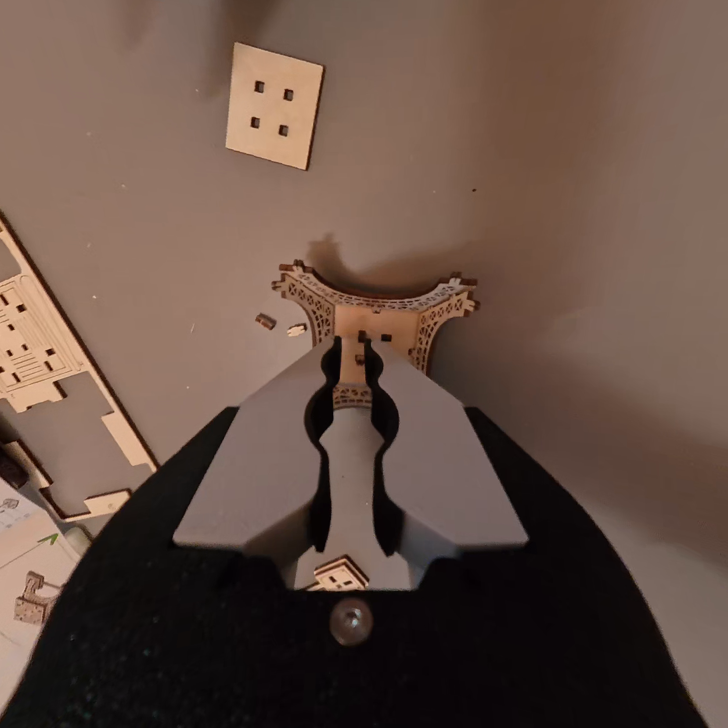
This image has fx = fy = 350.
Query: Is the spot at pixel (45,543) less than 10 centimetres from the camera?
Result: No.
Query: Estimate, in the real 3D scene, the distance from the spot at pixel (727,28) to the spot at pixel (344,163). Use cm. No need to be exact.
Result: 12 centimetres.
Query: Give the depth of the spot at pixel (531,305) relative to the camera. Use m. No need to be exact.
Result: 0.15 metres.
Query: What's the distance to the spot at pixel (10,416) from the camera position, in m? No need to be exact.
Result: 0.20 metres.
